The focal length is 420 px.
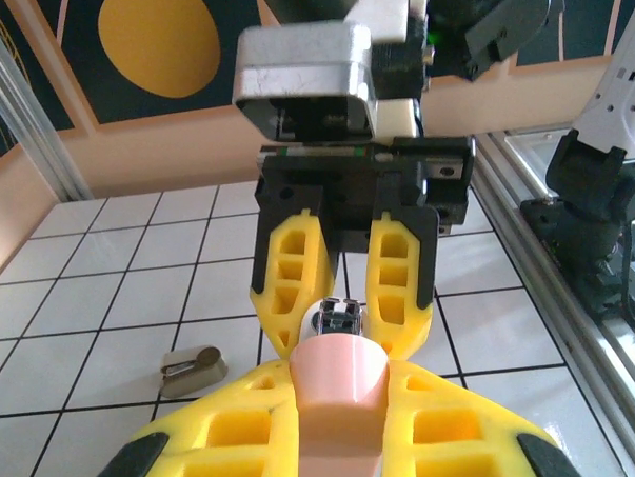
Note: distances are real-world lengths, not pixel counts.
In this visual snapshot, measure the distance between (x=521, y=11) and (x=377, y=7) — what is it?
0.136m

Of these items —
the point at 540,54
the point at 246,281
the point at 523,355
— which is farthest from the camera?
the point at 540,54

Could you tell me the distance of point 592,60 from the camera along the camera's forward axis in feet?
2.166

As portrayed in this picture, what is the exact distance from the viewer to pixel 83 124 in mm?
710

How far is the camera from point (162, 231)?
2.081ft

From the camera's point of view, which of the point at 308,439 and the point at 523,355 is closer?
the point at 308,439

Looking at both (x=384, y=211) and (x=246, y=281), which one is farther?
(x=246, y=281)

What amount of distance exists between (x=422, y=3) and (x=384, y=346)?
11.7 centimetres

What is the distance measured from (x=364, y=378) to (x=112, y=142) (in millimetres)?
774

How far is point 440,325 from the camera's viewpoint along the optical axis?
44.2 cm

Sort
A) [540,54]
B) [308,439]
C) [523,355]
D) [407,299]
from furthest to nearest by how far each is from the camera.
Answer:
[540,54]
[523,355]
[407,299]
[308,439]

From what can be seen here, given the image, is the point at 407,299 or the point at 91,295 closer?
the point at 407,299

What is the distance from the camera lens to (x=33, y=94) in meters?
0.671

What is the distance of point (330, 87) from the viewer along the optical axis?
0.391 ft

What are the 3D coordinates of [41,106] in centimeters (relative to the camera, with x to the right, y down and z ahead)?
(-45.5, -21.7, 68.5)

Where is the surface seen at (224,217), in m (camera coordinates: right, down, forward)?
(-0.142, -0.032, 0.643)

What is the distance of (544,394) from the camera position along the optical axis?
37.1 cm

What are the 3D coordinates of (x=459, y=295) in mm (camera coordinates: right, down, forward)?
(161, 64, 470)

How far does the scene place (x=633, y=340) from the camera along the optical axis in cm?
40.0

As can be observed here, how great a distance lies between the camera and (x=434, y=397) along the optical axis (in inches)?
2.96

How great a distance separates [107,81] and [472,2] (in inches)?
24.85

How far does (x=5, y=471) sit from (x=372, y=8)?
19.25 inches

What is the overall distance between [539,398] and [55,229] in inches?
28.14
